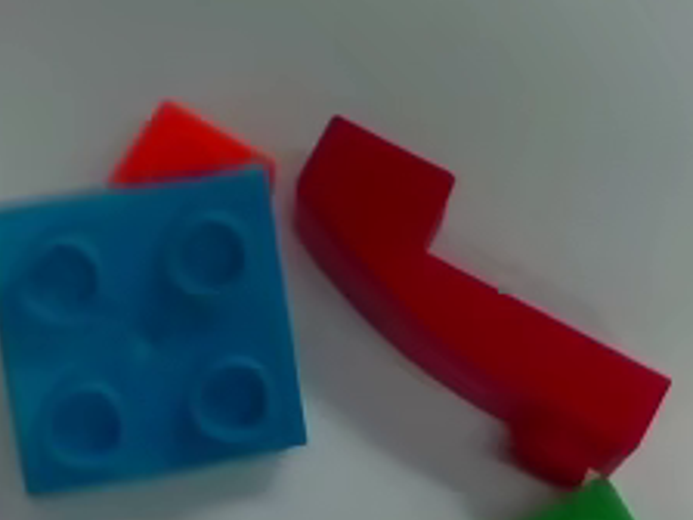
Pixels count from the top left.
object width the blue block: 3.0 cm
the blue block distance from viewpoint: 19.8 cm
